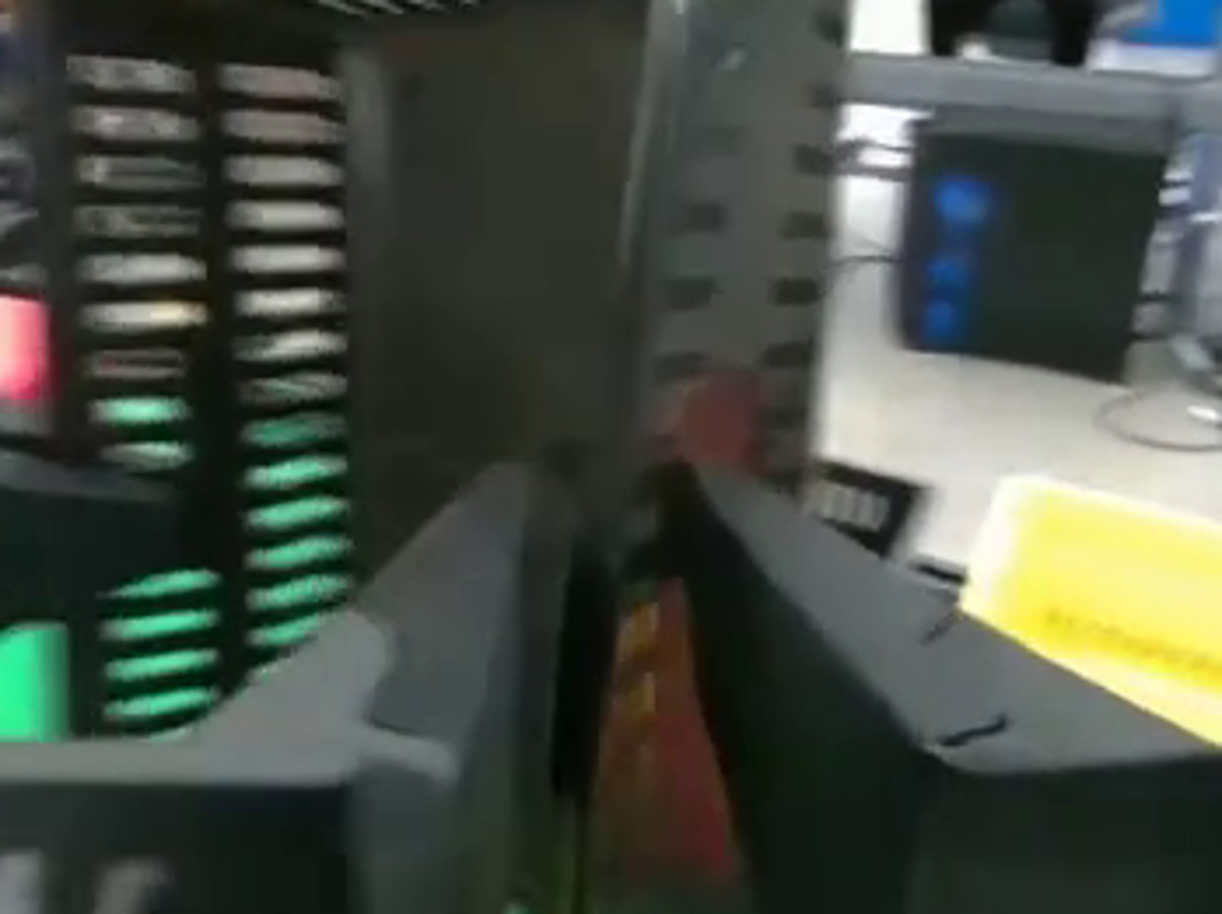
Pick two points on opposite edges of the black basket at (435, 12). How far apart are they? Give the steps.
Real size ≈ 12.3 cm
Edge pixels: (49, 303), (844, 21)
Size in the image = sqrt((844 - 49)^2 + (303 - 21)^2) = 844 px
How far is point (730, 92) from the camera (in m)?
0.115
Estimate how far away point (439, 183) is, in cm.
20.2
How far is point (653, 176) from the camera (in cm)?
9.9
